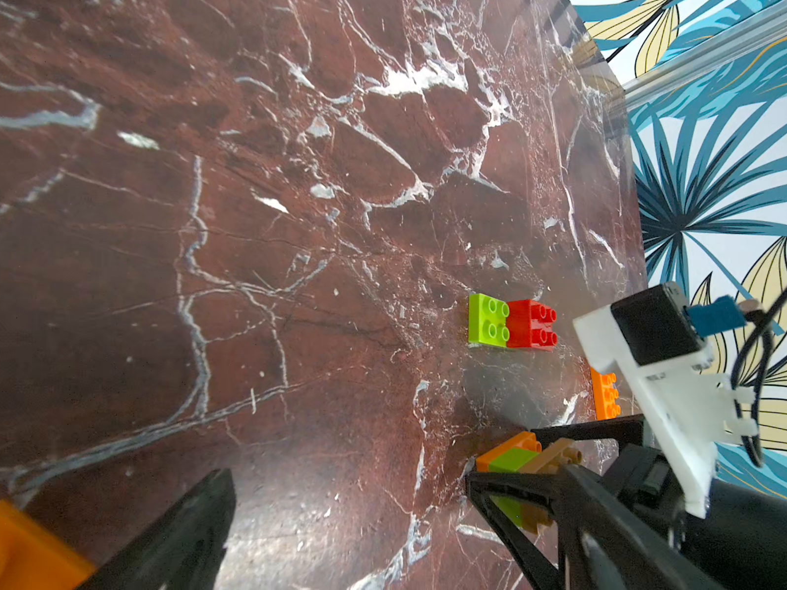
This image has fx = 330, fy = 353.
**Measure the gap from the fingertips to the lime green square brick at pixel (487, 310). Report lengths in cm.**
15.0 cm

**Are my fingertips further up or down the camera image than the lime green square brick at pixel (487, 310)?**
down

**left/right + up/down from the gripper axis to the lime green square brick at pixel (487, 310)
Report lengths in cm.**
6.5 cm right, 2.3 cm down

